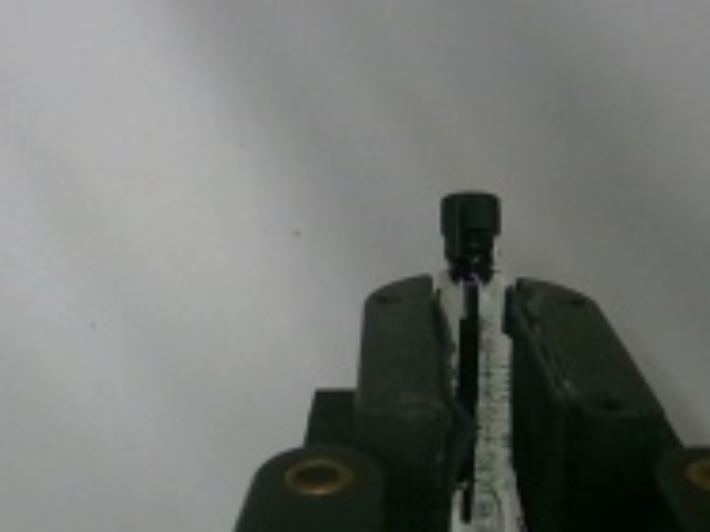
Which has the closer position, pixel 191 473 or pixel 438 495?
pixel 438 495

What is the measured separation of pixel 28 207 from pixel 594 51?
11.1 cm

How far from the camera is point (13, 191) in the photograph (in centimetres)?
15.8

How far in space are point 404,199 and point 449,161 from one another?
11 mm

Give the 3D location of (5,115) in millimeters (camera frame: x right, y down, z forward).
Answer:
(-66, -28, 161)

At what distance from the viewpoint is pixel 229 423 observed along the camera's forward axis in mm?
148

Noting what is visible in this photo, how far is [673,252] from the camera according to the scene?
0.15 meters

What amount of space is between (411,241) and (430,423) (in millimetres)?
78

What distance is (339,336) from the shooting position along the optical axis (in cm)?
15.0

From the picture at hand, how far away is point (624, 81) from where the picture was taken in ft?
0.52

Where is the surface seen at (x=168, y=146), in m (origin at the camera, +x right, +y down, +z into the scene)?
(-0.035, -0.022, 0.159)

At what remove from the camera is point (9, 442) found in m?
0.15

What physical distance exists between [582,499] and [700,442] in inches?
3.18

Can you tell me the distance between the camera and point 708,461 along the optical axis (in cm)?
7.2

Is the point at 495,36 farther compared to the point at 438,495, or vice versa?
the point at 495,36

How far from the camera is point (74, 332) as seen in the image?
0.500 ft
